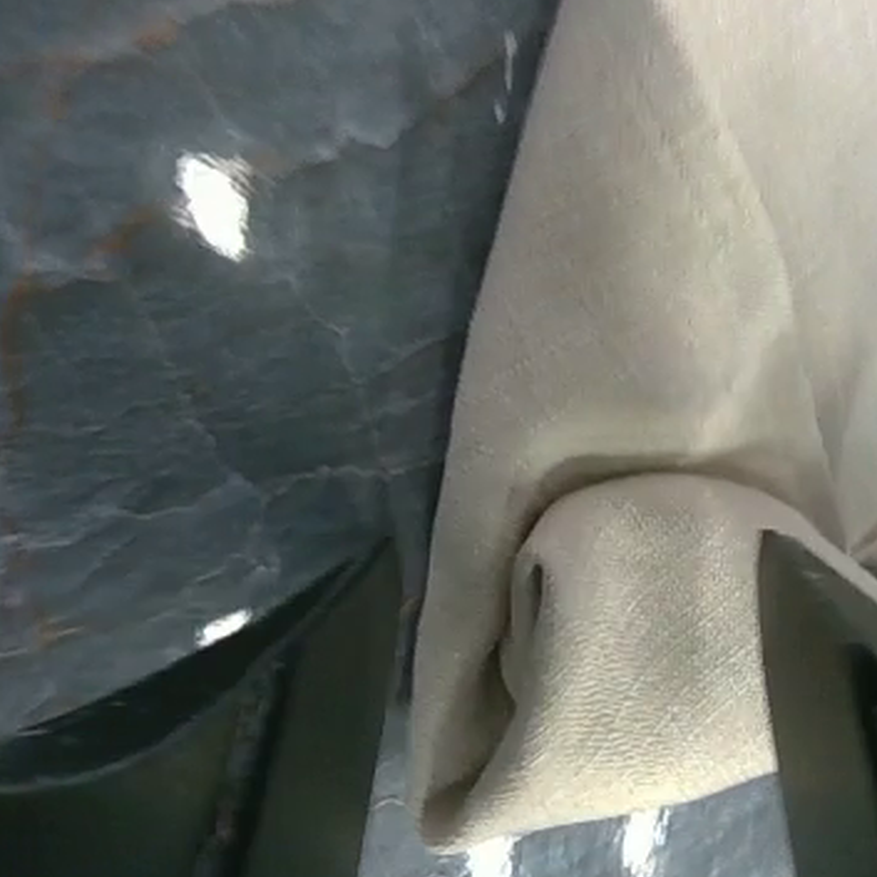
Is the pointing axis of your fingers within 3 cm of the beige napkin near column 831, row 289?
Nope.
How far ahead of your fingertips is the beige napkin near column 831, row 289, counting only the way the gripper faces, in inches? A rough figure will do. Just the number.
3
